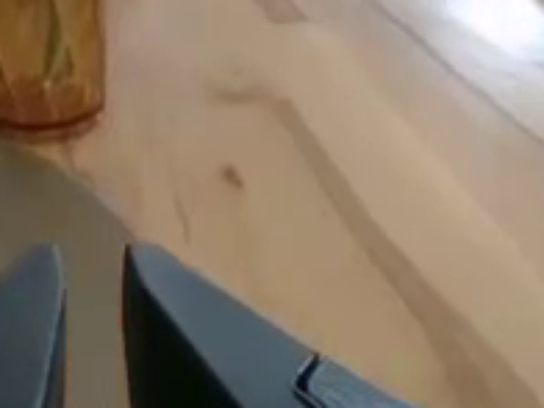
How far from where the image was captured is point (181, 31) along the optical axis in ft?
1.822

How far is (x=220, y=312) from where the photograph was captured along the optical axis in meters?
0.088

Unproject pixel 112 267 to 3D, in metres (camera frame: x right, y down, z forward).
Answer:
(-0.062, 0.025, 0.355)

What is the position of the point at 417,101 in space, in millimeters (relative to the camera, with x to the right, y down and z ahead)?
(69, -52, 486)

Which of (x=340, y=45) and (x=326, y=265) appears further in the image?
(x=340, y=45)

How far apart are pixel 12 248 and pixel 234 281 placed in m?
0.090

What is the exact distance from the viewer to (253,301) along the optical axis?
0.345 meters

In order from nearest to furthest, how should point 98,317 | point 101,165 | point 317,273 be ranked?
1. point 98,317
2. point 317,273
3. point 101,165

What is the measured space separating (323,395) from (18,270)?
36mm

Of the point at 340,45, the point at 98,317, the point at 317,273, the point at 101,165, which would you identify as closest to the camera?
the point at 98,317

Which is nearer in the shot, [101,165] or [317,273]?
[317,273]

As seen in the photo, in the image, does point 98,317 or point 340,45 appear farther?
point 340,45

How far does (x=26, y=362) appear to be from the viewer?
7.3 cm

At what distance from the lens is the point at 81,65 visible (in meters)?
0.423

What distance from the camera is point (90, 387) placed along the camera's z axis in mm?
300

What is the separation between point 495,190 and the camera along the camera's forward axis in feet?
1.369

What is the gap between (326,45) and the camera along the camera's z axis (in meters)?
0.542

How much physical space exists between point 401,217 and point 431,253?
0.081ft

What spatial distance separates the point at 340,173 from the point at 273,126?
0.169 ft

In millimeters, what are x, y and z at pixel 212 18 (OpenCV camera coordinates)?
(-38, -116, 573)

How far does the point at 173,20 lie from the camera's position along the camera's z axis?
1.879 ft

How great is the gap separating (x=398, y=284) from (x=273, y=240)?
51 mm
